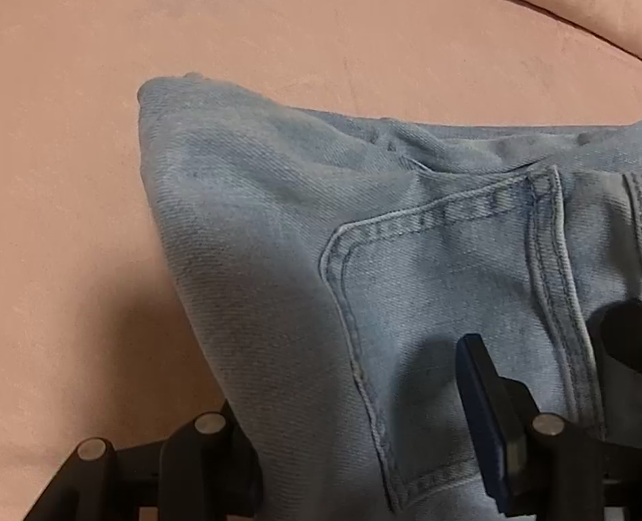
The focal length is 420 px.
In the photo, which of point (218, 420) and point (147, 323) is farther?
point (147, 323)

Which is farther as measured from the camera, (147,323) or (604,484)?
(147,323)

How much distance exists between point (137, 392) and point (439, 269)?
4.34 inches

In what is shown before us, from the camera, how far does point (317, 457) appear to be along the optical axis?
0.316 feet

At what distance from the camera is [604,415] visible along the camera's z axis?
0.375 ft

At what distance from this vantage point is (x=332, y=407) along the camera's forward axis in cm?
10.3

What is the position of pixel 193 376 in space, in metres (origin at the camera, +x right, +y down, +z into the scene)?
(-0.045, 0.040, 0.138)

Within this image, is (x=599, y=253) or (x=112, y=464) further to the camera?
(x=599, y=253)

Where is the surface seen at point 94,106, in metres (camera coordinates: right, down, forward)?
(-0.105, -0.066, 0.161)

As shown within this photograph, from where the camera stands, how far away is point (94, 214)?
145 millimetres

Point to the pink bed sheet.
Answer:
[14, 238]

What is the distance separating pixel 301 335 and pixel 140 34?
7.12 inches

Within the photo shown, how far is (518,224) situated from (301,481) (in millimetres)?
102

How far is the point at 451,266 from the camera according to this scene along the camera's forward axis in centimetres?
12.9

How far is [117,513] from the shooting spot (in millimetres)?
64

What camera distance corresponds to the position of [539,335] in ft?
0.395

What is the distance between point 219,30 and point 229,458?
0.202 metres

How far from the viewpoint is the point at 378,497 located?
0.335 ft
